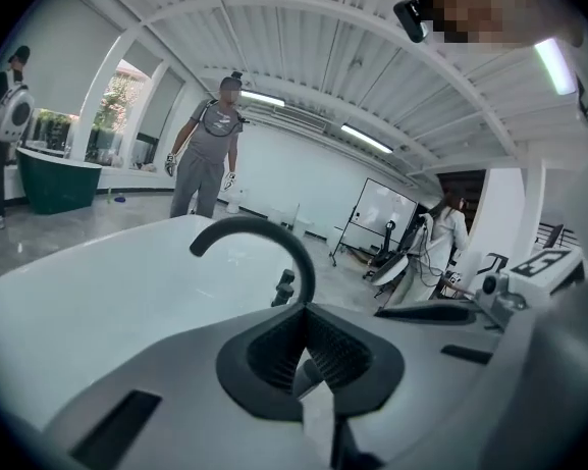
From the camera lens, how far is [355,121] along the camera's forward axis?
2.69m

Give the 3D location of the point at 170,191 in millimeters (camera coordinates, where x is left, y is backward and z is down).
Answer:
(3198, -3325, -1101)

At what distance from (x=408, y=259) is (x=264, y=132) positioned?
4.35m

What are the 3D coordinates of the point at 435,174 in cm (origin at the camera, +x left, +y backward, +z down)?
(-333.4, -266.4, -140.8)

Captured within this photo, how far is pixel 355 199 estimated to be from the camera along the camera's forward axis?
4.05 meters

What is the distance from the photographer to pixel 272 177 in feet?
13.15

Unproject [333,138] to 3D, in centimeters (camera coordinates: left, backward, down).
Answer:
(-109.1, -377.5, -271.3)

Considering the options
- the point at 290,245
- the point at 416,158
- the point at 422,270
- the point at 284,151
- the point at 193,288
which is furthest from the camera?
the point at 284,151

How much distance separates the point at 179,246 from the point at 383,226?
10.078 ft

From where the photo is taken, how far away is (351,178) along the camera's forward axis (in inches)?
155.09

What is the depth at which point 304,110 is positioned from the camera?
271.7 centimetres

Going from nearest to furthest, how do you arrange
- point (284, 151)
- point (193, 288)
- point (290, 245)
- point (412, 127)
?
point (290, 245) → point (193, 288) → point (412, 127) → point (284, 151)

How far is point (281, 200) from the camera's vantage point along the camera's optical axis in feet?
13.64

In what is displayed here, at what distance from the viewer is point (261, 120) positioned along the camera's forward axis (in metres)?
3.43

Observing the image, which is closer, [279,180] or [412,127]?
[412,127]

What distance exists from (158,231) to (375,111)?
3.40m

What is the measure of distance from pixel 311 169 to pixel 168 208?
135.44 inches

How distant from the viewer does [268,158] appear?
3.88 m

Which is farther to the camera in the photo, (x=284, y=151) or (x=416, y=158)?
(x=284, y=151)

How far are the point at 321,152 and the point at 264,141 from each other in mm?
1586

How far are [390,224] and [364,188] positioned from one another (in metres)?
0.83

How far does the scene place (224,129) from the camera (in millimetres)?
1168

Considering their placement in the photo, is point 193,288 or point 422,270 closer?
point 193,288
